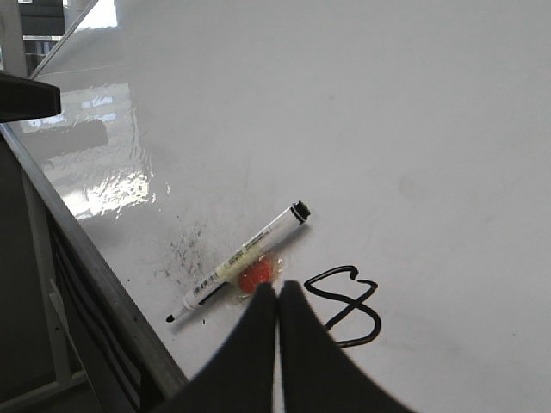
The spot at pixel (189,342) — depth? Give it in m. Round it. Approximately 0.33 m
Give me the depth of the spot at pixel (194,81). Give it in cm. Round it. Approximately 49 cm
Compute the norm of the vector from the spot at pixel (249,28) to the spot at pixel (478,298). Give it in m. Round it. Approximately 0.37 m
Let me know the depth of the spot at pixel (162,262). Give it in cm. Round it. Approximately 38 cm
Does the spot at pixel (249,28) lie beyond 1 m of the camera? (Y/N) N
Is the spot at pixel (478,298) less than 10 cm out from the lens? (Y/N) N
